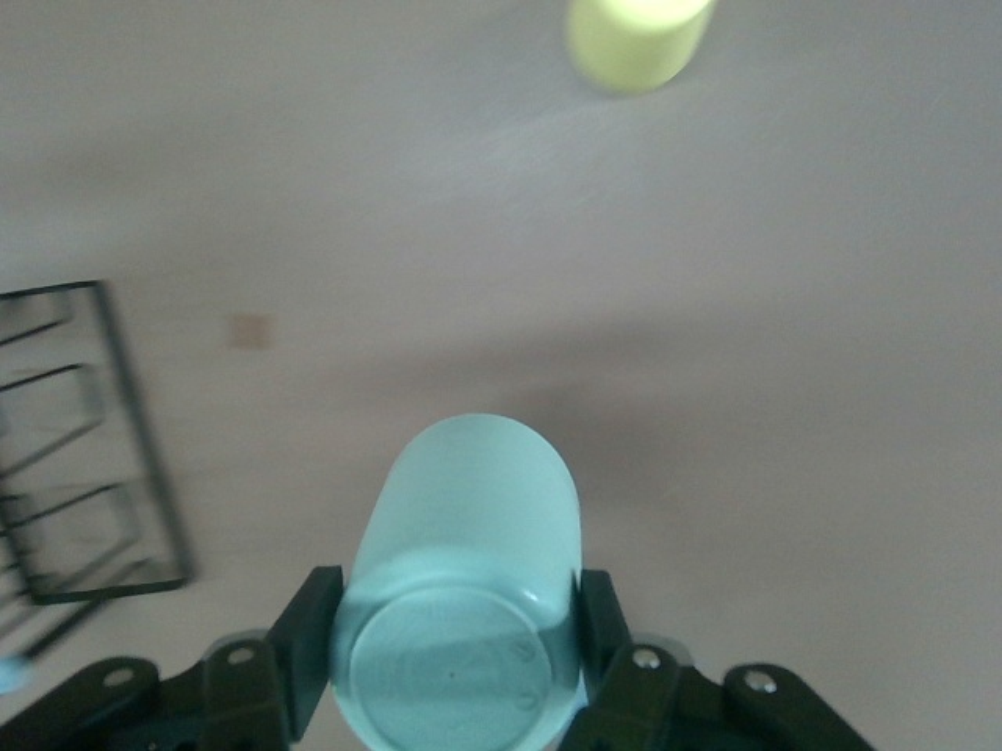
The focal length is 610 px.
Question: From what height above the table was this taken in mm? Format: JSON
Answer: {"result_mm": 383}

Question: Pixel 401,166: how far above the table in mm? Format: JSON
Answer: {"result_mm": 0}

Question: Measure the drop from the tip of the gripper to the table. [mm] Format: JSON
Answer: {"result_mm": 239}

